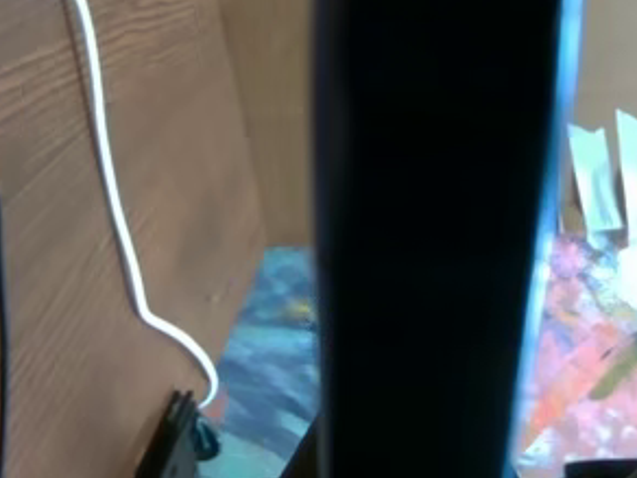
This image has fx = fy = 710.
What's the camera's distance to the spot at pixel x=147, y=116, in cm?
roughly 71 cm
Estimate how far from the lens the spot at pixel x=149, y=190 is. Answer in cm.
roughly 71 cm
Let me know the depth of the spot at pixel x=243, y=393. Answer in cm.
roughly 126 cm
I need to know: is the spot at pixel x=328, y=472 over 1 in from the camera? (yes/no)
yes
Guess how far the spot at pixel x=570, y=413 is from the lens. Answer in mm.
roughly 1244 mm
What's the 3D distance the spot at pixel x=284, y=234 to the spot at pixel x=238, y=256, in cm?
roughly 17 cm
